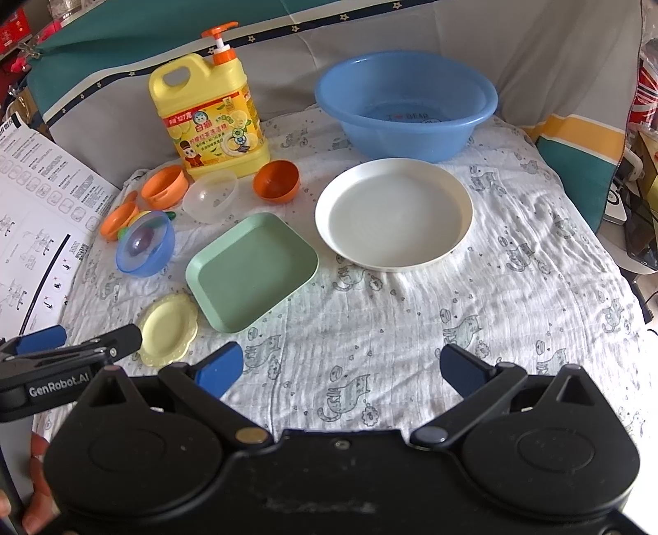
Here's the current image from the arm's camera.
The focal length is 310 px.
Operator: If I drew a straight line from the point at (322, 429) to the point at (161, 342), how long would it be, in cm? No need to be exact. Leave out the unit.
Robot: 22
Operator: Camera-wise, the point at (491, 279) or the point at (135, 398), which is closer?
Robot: point at (135, 398)
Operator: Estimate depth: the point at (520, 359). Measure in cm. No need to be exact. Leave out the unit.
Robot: 24
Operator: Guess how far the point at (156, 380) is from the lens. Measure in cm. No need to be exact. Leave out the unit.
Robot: 8
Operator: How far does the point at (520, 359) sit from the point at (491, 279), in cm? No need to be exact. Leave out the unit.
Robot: 9
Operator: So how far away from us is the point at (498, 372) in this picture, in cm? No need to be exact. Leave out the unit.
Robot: 8
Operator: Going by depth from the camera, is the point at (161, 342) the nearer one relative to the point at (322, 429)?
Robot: No.
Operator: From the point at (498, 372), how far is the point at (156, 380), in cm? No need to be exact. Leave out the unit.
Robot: 11
